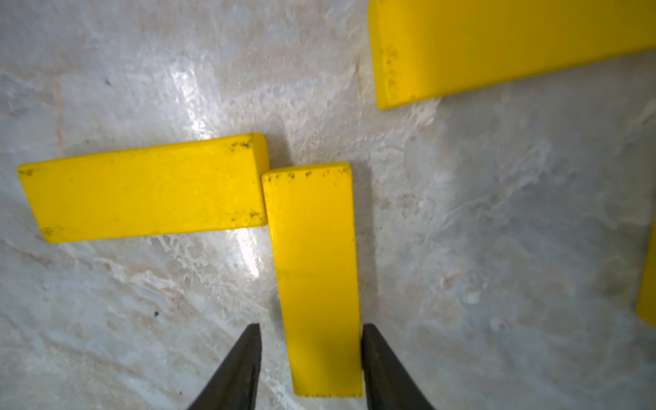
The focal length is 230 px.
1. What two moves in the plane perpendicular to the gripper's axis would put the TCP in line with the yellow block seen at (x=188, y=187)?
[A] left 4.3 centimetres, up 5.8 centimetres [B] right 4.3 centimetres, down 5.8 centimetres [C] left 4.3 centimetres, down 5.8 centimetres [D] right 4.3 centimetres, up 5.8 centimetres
A
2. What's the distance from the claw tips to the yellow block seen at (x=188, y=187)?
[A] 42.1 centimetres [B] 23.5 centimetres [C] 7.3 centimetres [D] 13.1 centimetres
C
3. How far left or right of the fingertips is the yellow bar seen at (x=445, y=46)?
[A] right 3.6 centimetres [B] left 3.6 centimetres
A
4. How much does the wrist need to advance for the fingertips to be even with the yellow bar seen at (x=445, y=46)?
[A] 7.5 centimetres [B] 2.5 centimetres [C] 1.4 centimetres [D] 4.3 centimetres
C
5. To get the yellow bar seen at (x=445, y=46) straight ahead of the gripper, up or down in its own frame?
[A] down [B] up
B
